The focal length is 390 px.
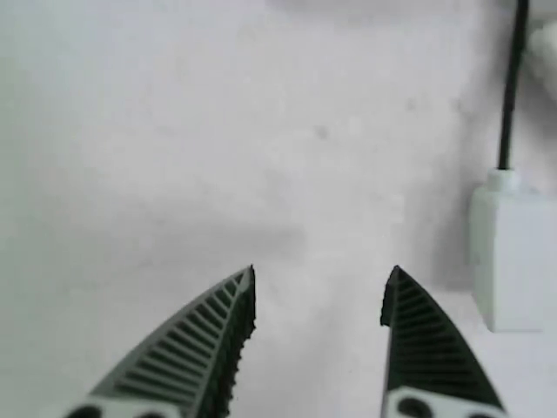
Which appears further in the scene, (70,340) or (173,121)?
(70,340)

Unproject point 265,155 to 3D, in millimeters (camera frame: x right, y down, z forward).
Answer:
(-5, -20, 150)

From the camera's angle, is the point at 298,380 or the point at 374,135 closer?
the point at 374,135

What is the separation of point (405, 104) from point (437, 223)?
0.048 meters

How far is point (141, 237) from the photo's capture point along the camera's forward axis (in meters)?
0.166

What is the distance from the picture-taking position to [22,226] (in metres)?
0.169

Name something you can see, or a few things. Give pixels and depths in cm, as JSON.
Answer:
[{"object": "white rectangular outlet block", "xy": [513, 252], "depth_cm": 13.7}]

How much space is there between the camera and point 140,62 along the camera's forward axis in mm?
141

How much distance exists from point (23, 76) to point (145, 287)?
96 millimetres

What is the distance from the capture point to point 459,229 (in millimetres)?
155

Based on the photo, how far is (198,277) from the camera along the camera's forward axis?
17.1 centimetres

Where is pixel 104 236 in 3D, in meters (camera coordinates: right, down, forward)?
(-0.074, 0.012, 0.167)

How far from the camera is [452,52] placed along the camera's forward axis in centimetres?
13.3

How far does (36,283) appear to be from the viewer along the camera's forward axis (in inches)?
7.01

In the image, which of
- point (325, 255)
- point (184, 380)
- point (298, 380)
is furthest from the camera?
point (298, 380)

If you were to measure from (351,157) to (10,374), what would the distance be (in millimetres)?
198

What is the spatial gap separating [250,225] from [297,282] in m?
0.033

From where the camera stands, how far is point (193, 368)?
87mm
